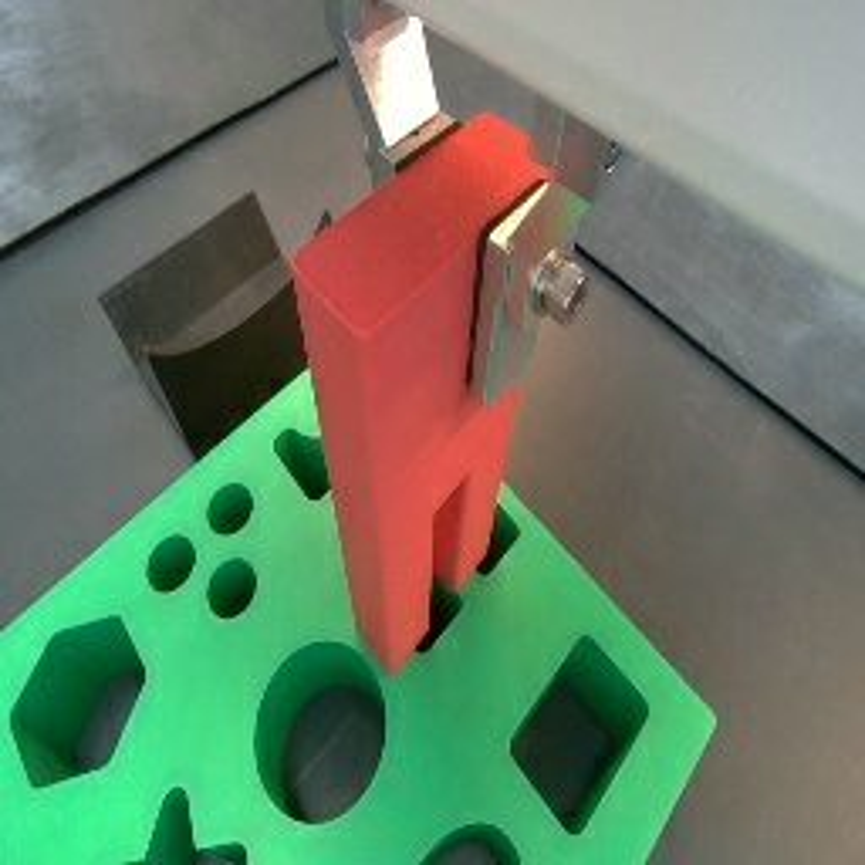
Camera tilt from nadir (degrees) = 35°
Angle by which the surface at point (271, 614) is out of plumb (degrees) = 89°
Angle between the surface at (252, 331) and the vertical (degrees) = 1°
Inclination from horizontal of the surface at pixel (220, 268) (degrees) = 51°
